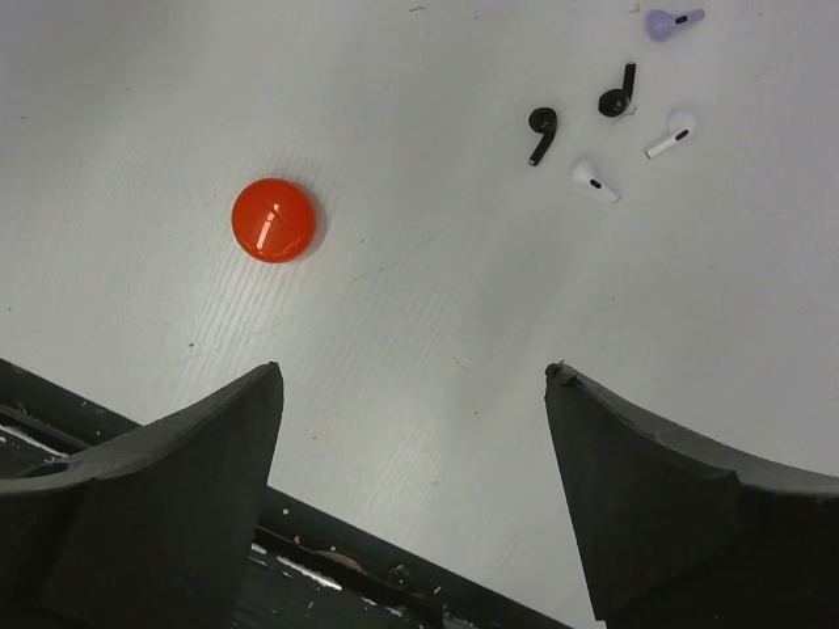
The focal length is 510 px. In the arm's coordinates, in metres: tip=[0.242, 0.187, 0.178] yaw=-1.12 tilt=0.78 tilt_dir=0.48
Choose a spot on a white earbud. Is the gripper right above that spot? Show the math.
White earbud: pixel (584, 171)
Where the gripper would land: (422, 313)
Gap right in the image ~ 0.094 m
Gap up in the image ~ 0.084 m
Image right, in the arm's axes = (cos(yaw), sin(yaw)) = (cos(-1.12), sin(-1.12)) = (0.436, -0.900)
Image up, in the arm's axes = (-sin(yaw), cos(yaw)) = (0.900, 0.436)
Move = gap right * image right + gap up * image up = 0.094 * (0.436, -0.900) + 0.084 * (0.900, 0.436) = (0.117, -0.048) m
Target = tip + move = (0.242, 0.187) + (0.117, -0.048) = (0.359, 0.139) m
Length of the move = sqrt(0.117**2 + (-0.048)**2) = 0.126 m
Lined up (within 0.02 m)? 0.126 >= 0.02, so no
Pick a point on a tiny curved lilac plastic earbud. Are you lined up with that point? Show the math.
Tiny curved lilac plastic earbud: pixel (662, 22)
Where the gripper would land: (422, 313)
Gap right in the image ~ 0.135 m
Gap up in the image ~ 0.166 m
Image right, in the arm's axes = (cos(yaw), sin(yaw)) = (cos(-1.12), sin(-1.12)) = (0.436, -0.900)
Image up, in the arm's axes = (-sin(yaw), cos(yaw)) = (0.900, 0.436)
Move = gap right * image right + gap up * image up = 0.135 * (0.436, -0.900) + 0.166 * (0.900, 0.436) = (0.208, -0.049) m
Target = tip + move = (0.242, 0.187) + (0.208, -0.049) = (0.450, 0.138) m
Length of the move = sqrt(0.208**2 + (-0.049)**2) = 0.214 m
Lined up (within 0.02 m)? 0.214 >= 0.02, so no
